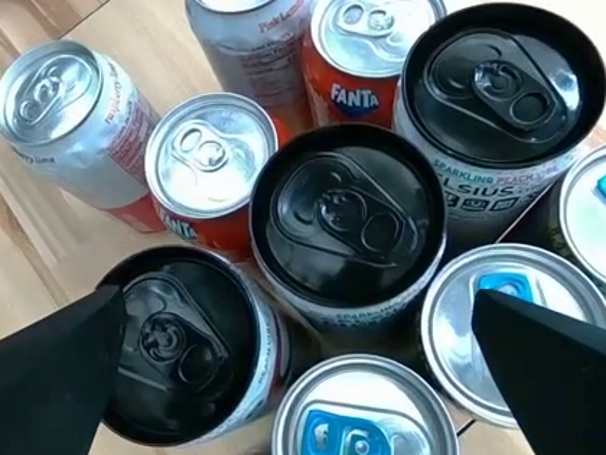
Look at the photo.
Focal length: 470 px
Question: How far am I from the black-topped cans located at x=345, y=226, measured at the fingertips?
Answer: 3.0 centimetres

